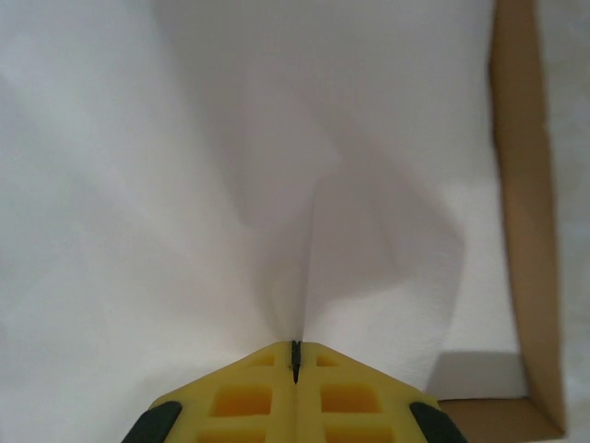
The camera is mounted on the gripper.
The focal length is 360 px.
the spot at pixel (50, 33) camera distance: 14.1 cm.
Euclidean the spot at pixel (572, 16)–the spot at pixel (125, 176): 17.7 cm.
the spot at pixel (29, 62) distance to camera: 14.2 cm.
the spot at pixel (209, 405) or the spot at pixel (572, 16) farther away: The spot at pixel (572, 16).
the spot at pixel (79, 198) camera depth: 14.8 cm.
